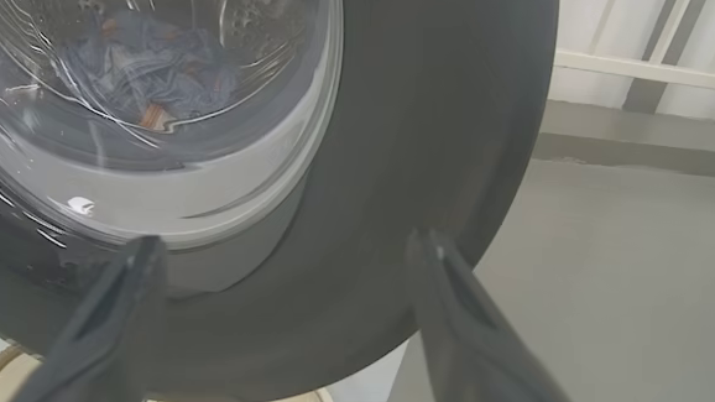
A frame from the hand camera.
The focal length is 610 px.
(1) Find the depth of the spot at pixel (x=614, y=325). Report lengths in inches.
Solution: 37.4
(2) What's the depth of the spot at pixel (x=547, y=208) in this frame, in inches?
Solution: 49.0
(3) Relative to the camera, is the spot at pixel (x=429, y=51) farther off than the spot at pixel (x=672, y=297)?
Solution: No
